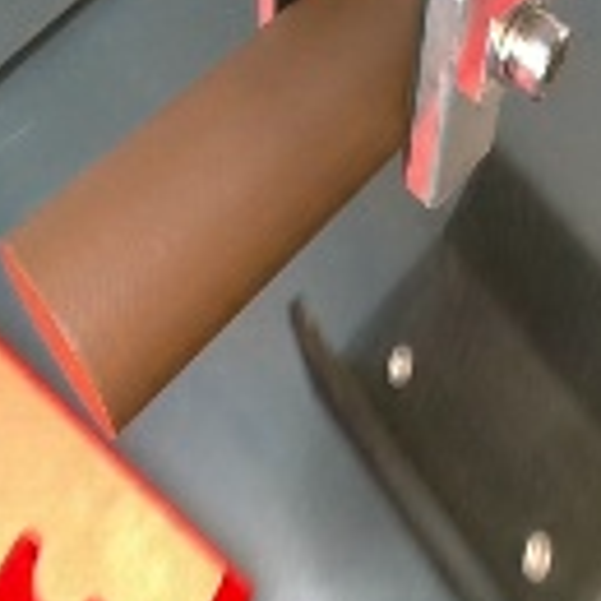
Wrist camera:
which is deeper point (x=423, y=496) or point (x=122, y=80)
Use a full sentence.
Comparing point (x=423, y=496) with point (x=122, y=80), the object at greater depth is point (x=122, y=80).
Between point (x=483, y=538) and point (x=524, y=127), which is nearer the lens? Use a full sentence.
Weighing point (x=524, y=127) against point (x=483, y=538) for camera distance, the nearer is point (x=483, y=538).
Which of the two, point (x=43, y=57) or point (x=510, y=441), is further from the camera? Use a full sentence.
For point (x=43, y=57) versus point (x=510, y=441), the deeper object is point (x=43, y=57).
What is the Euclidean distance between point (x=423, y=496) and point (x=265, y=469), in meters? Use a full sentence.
The Euclidean distance from point (x=423, y=496) to point (x=265, y=469) measures 0.087 m.
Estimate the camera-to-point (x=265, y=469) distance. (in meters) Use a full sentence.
Seen from the camera, point (x=265, y=469) lies at a depth of 0.307 m.
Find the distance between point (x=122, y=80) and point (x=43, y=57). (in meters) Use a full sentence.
Taking depth into account, point (x=122, y=80) and point (x=43, y=57) are 0.048 m apart.
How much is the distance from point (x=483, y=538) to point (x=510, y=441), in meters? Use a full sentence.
In the real scene, point (x=483, y=538) and point (x=510, y=441) are separated by 0.031 m, point to point.
